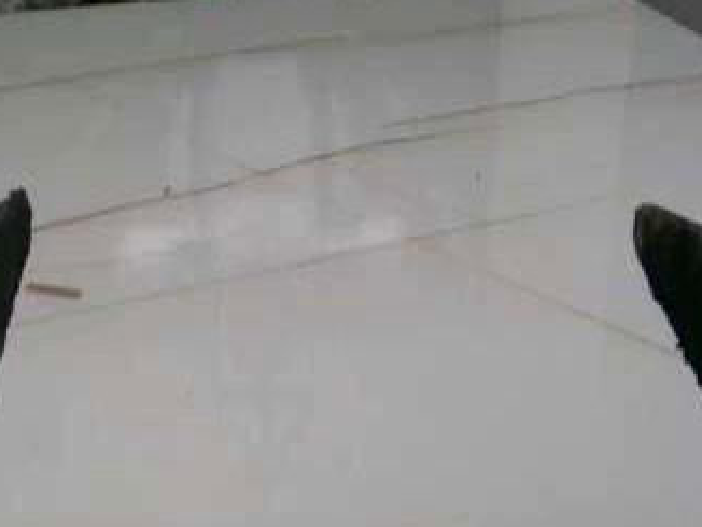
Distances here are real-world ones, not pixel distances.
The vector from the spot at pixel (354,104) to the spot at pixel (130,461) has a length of 35.8 cm.
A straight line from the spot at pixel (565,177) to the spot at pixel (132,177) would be 29.0 cm long.
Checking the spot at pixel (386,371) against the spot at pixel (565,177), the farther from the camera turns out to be the spot at pixel (565,177).
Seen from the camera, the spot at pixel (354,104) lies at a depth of 57.9 cm.
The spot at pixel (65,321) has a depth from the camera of 33.9 cm.
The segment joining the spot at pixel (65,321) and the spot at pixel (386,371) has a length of 16.2 cm.
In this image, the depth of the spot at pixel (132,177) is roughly 47.2 cm.
